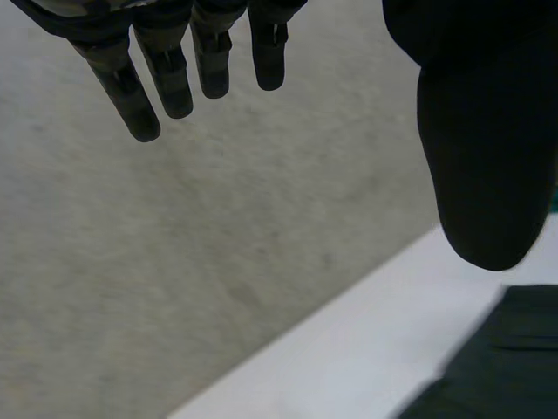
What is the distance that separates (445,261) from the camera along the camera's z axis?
58.1 centimetres

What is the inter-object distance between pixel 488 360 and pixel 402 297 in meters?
0.216

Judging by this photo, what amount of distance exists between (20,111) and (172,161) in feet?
0.754

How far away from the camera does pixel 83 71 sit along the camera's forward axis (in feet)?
1.817

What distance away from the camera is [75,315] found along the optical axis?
505 millimetres

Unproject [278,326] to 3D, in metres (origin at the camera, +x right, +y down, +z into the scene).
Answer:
(-0.002, 0.207, 0.623)

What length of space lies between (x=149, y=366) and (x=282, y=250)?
0.954 ft

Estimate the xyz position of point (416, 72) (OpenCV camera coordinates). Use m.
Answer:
(0.340, -0.350, 0.848)

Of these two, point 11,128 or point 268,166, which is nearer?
point 11,128

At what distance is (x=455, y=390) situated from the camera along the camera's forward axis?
0.297 meters

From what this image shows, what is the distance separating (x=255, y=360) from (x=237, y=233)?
0.218m

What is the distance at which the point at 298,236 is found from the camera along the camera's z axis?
66.3cm

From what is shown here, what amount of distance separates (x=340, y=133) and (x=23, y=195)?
57.7 cm

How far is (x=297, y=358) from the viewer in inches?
19.84

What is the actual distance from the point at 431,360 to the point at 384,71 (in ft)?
2.205

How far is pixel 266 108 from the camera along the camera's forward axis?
2.212 feet

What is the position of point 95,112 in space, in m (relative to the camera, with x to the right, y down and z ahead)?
(-0.301, -0.163, 0.554)

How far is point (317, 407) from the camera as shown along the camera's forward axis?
370mm

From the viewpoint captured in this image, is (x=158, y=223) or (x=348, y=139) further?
(x=348, y=139)

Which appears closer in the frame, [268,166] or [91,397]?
[91,397]

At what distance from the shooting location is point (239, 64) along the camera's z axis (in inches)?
26.19
